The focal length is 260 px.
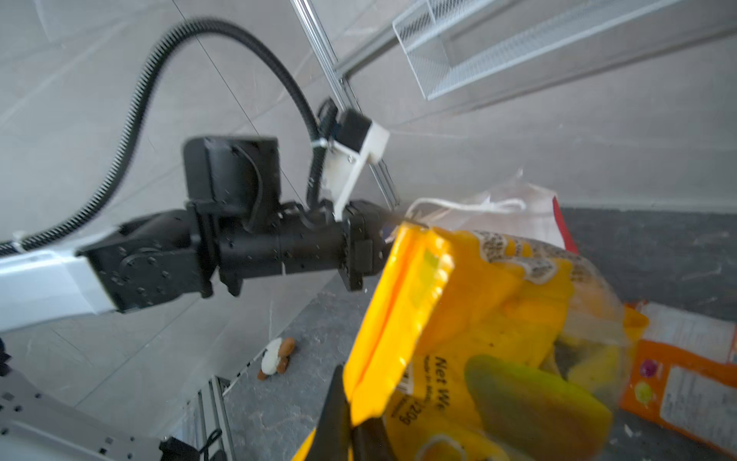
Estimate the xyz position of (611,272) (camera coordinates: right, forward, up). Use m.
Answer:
(0.370, 0.368, -0.056)

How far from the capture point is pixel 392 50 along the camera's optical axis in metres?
0.597

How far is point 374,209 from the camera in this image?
0.812ft

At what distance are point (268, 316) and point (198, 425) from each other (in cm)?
25.7

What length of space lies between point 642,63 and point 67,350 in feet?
3.475

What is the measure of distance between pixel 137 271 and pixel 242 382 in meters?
0.501

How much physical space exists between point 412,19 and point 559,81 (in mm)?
261

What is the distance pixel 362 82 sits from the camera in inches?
28.36

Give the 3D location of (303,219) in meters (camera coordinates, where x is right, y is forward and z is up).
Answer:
(-0.045, 0.233, 0.009)

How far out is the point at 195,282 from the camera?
0.205 meters

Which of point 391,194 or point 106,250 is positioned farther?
point 391,194

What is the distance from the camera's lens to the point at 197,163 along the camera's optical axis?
19.5 cm

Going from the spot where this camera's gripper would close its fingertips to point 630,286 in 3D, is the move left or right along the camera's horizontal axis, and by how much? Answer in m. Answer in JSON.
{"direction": "right", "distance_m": 0.372}

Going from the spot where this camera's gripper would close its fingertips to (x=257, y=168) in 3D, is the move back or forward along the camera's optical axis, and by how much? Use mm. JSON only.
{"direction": "forward", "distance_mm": 104}

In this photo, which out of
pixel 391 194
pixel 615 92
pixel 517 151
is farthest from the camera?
pixel 391 194

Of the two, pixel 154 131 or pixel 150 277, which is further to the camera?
pixel 154 131

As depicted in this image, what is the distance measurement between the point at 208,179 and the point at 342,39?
656 millimetres

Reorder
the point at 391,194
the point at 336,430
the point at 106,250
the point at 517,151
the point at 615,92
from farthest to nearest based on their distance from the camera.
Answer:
the point at 391,194 → the point at 517,151 → the point at 615,92 → the point at 106,250 → the point at 336,430

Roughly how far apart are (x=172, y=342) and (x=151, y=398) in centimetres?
12.3

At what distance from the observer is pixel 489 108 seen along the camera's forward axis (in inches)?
20.61

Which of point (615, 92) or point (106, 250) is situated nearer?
point (106, 250)

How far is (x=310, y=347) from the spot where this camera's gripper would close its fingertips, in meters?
0.515

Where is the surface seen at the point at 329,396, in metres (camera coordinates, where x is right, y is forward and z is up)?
(-0.007, 0.078, -0.047)

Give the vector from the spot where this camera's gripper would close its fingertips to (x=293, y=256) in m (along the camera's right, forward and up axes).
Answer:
(-0.052, 0.135, 0.029)

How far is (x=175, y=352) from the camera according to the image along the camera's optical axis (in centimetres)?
60.8

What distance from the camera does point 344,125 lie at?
0.735ft

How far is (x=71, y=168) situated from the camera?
48.8 centimetres
